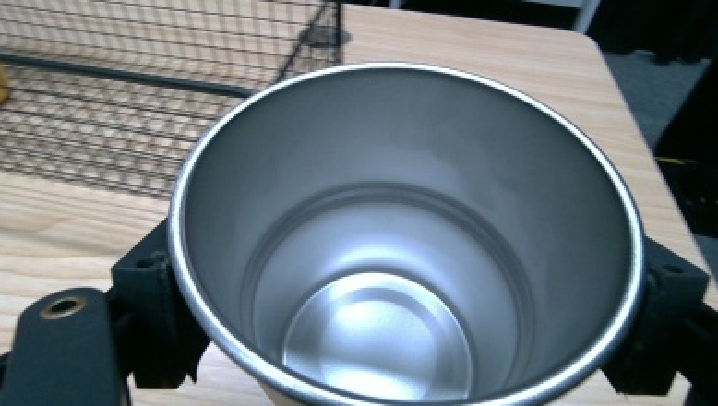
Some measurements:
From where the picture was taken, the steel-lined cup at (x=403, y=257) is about 124 mm away.
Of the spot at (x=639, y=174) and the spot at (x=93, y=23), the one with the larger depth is the spot at (x=93, y=23).
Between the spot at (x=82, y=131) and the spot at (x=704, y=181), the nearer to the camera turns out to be the spot at (x=82, y=131).
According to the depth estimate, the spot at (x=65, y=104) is 271 mm from the camera.
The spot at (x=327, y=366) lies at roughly 107 mm from the camera.
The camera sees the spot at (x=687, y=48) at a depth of 1719 mm.
